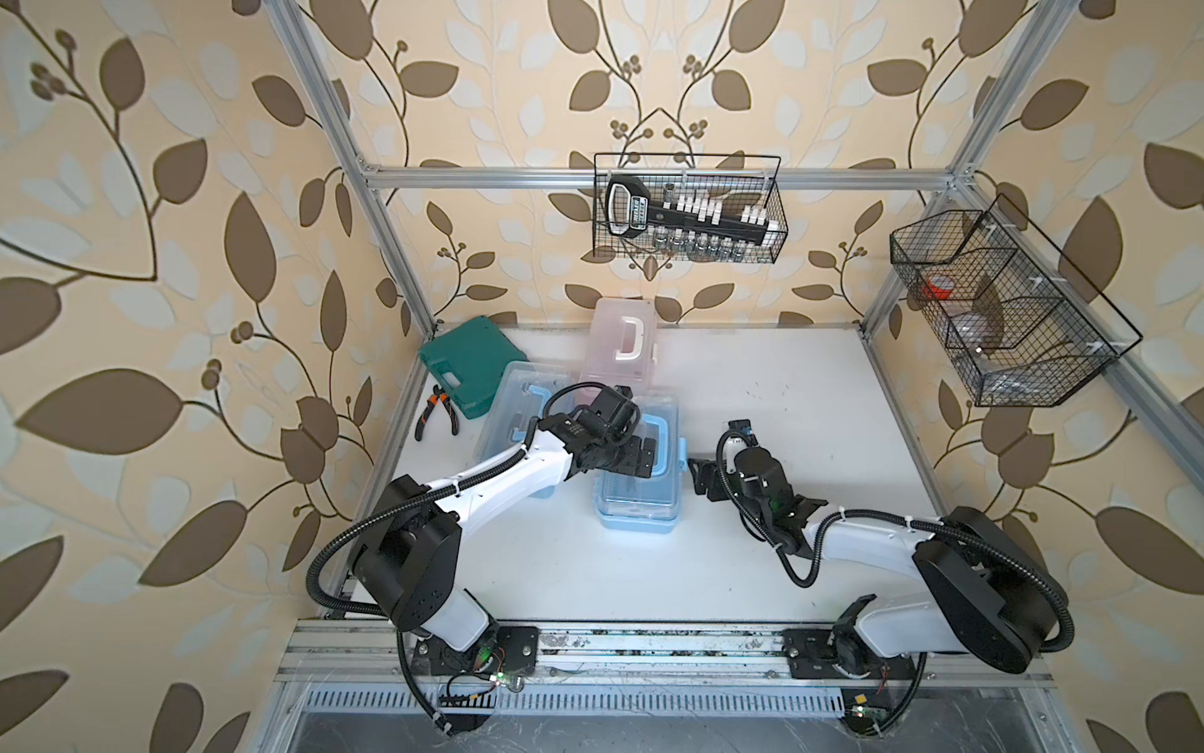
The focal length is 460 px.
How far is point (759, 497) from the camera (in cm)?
69.9
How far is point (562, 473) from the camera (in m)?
0.586
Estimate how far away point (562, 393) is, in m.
0.810
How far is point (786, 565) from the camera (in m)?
0.639
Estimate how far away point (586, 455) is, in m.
0.610
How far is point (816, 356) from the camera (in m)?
1.150
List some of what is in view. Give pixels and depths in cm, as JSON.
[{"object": "pink toolbox with clear lid", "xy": [621, 345], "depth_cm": 102.3}, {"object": "red tape roll", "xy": [938, 286], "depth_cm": 82.0}, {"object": "green plastic tool case", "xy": [477, 353], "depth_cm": 111.2}]
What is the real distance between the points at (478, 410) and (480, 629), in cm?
48.5
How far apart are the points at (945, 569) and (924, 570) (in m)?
0.019
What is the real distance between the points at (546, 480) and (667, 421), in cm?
38.0
